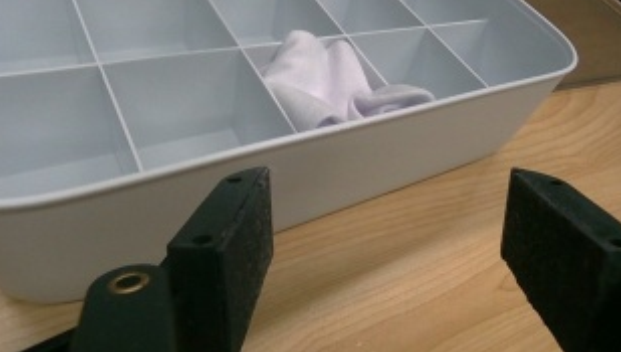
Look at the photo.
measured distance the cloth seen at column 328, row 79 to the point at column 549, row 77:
4.5 inches
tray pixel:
column 404, row 149
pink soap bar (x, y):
not found
